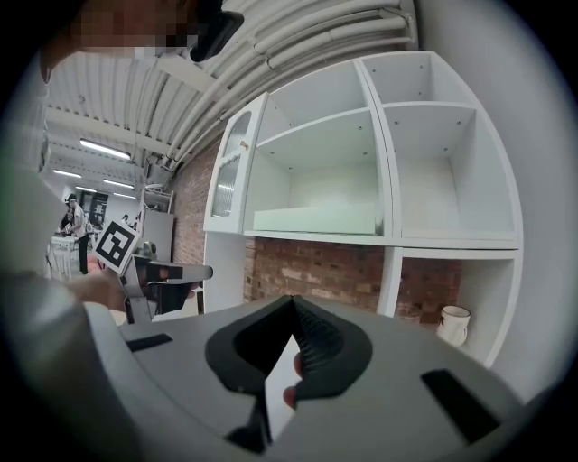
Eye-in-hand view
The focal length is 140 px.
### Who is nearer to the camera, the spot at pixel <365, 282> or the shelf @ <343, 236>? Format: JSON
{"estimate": "shelf @ <343, 236>"}

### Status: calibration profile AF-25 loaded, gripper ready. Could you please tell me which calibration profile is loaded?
The loaded calibration profile is AF-25.

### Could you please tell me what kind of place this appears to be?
It appears to be an indoor workspace with a brick wall and exposed pipes along the ceiling.

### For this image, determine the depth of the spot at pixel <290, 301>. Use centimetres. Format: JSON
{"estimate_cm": 10.0}

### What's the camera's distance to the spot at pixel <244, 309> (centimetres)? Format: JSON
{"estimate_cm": 7.9}

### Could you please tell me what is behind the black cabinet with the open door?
The cabinet is white, and a brick wall is behind it.

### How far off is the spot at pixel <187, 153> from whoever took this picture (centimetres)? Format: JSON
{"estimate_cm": 176.1}

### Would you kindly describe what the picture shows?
A dark gripper points toward a mostly empty white cabinet with an open door, with a white cup in its lower right section and another hand-held device with a square marker on the left.

